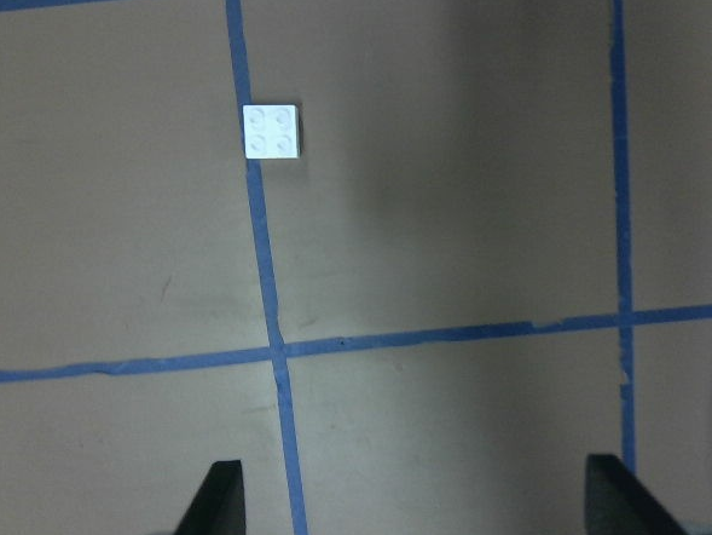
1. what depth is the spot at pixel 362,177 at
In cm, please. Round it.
37 centimetres
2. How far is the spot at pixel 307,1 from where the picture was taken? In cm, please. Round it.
35 centimetres
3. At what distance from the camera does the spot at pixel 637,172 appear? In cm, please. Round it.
37 centimetres
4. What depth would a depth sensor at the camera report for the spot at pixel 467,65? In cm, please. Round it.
36 centimetres
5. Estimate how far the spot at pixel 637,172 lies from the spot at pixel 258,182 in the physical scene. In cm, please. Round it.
25 centimetres
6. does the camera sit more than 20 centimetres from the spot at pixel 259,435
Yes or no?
Yes
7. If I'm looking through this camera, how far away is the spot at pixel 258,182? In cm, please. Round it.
37 centimetres
